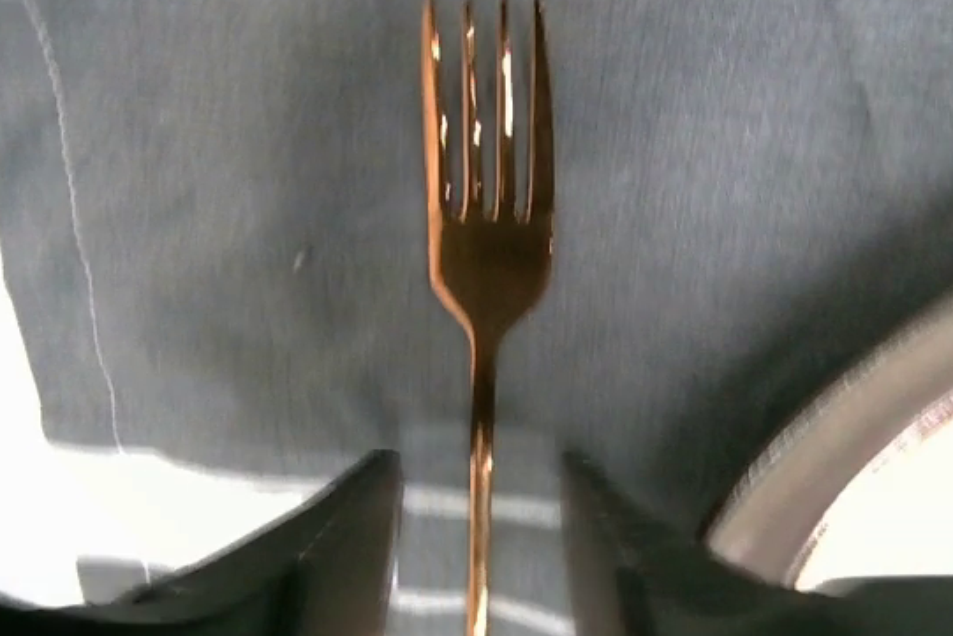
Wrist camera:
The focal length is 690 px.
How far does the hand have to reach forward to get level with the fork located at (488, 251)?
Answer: Looks like 1.6 centimetres.
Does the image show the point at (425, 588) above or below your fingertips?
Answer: In the image, the point at (425, 588) is below the fingertips.
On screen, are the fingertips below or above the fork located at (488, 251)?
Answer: The fingertips appear below the fork located at (488, 251) in the picture.
